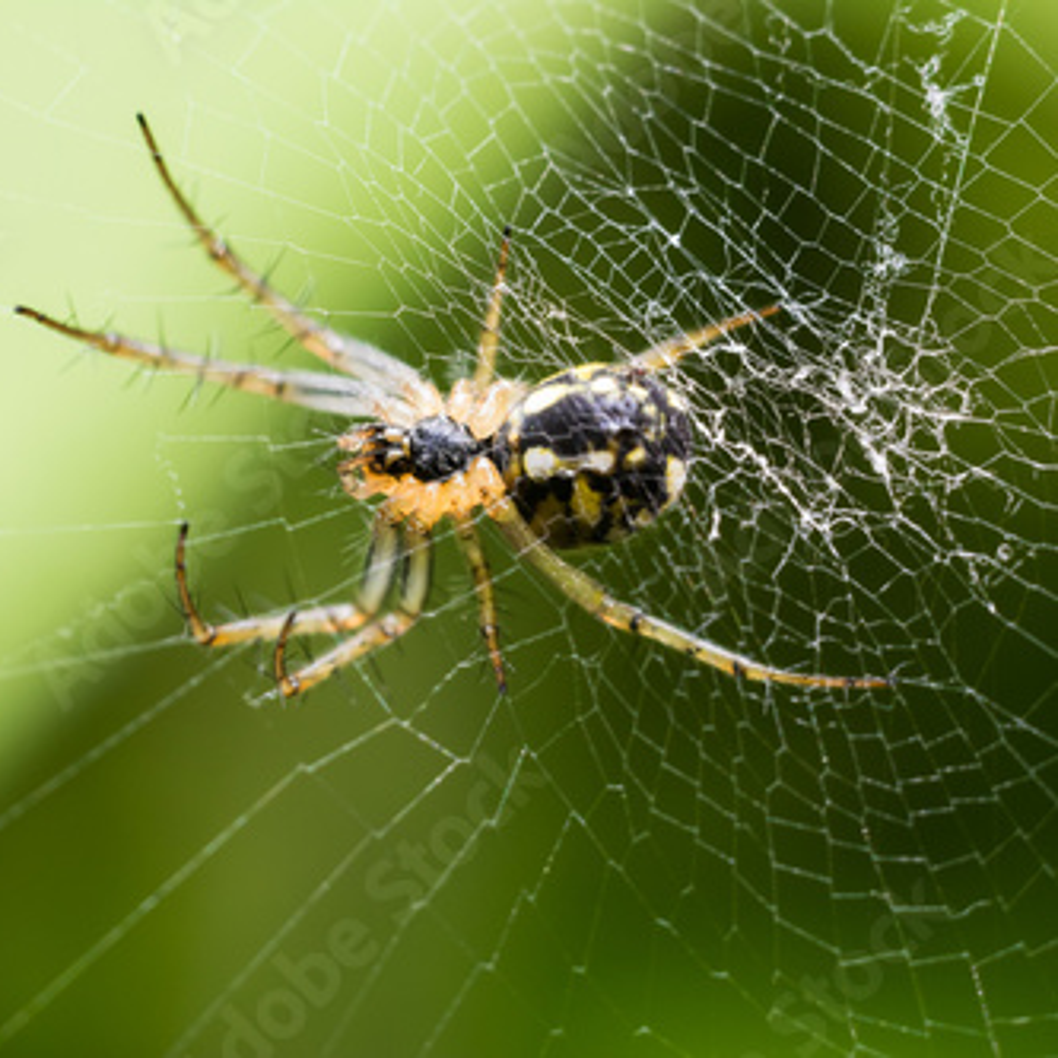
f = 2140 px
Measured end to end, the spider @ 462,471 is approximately 1.5 cm.
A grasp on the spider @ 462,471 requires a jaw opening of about 0.8 cm.
